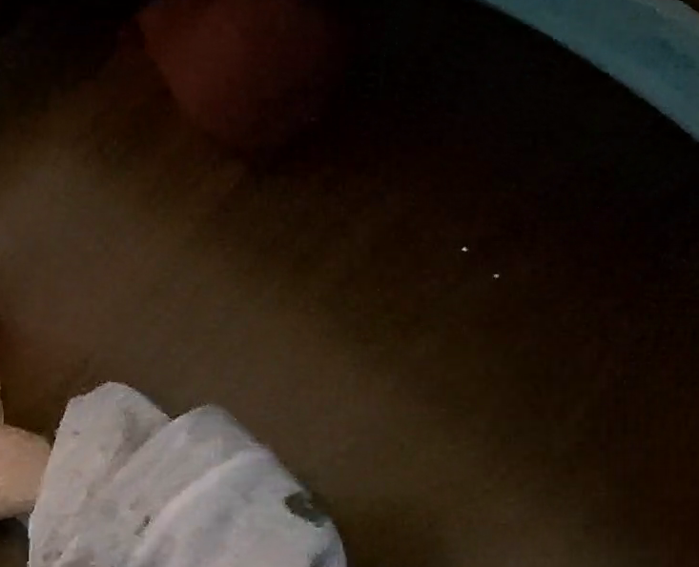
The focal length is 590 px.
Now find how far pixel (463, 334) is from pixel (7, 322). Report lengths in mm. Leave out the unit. 120
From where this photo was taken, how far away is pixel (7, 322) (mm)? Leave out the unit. 142
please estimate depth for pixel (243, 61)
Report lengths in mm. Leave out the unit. 145
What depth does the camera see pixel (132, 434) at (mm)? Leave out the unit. 104
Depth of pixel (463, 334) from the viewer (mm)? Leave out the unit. 135
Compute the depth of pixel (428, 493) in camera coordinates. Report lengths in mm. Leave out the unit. 119
